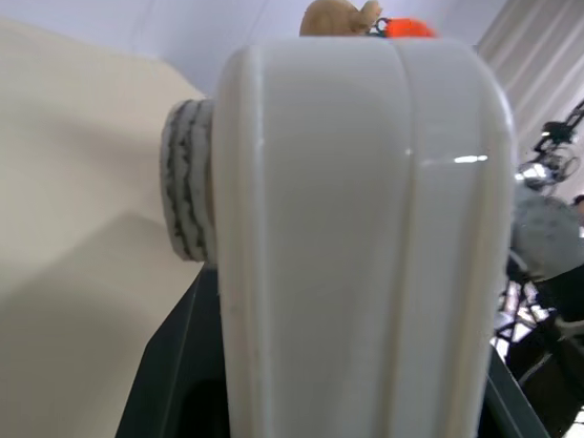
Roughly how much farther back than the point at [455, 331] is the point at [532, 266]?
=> roughly 10.6 in
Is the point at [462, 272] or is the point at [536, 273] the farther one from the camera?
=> the point at [536, 273]
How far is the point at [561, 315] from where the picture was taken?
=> roughly 13.7 in
